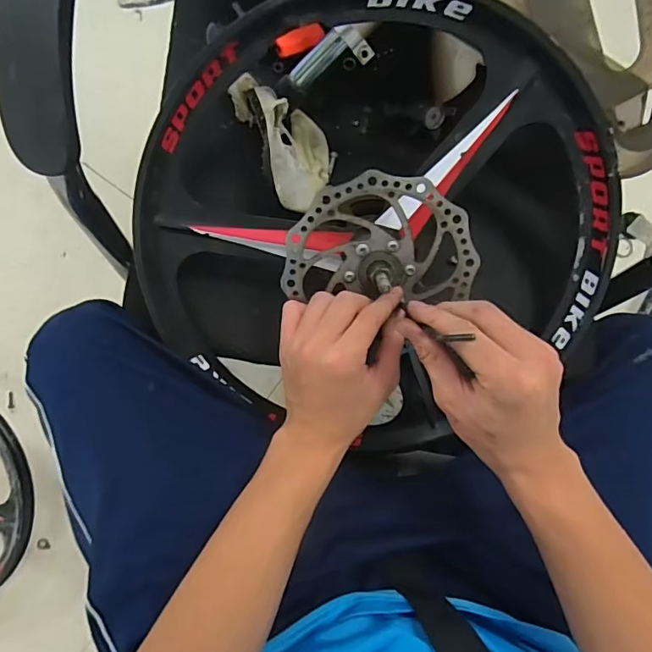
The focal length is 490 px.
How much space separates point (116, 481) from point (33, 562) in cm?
68.5

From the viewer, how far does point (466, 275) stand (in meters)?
0.40

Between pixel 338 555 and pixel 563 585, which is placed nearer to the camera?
pixel 563 585

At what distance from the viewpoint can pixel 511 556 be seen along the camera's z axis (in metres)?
0.42

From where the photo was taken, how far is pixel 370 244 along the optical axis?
38.5 centimetres

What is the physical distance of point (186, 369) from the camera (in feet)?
1.52

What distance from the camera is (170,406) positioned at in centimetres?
43.2

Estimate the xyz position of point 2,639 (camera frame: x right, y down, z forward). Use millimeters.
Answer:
(-566, 548, 861)

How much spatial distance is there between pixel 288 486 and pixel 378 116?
1.235 ft

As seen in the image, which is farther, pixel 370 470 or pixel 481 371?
pixel 370 470

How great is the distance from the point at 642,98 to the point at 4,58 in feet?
1.62

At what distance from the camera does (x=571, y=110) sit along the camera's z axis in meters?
0.39

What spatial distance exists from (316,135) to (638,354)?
40.1 cm

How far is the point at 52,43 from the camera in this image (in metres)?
0.30

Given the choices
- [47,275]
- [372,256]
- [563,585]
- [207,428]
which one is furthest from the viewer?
[47,275]

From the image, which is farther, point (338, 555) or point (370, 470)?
point (370, 470)

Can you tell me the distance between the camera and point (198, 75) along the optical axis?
14.95 inches

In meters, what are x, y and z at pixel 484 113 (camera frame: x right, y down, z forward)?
(0.127, -0.170, 0.394)

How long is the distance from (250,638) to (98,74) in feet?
3.65

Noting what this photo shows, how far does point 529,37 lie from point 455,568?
43.0cm

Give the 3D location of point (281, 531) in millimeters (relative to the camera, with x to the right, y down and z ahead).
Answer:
(-30, 141, 338)

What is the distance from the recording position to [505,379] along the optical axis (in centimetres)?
27.9

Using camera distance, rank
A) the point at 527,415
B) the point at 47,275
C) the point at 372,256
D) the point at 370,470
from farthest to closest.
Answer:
the point at 47,275 → the point at 370,470 → the point at 372,256 → the point at 527,415
